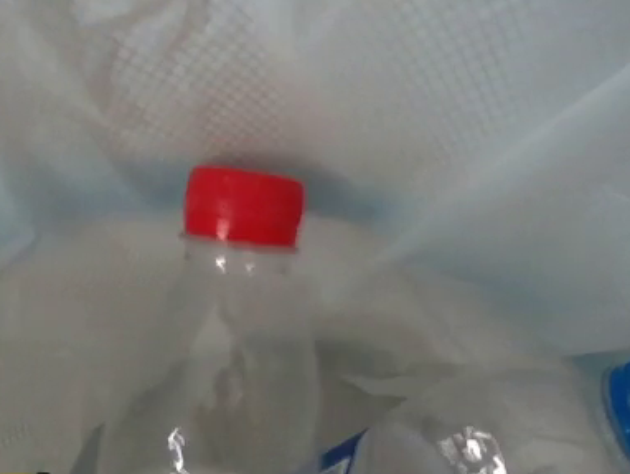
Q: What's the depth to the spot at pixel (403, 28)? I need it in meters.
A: 0.125 m
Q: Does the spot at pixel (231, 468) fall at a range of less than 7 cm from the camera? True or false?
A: false
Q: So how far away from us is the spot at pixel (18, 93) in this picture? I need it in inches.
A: 4.9 in
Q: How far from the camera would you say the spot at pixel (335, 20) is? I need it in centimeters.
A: 12.6 cm
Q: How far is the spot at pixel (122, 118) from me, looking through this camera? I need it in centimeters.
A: 14.5 cm
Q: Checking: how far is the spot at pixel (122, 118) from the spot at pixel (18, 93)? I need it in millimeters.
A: 26 mm
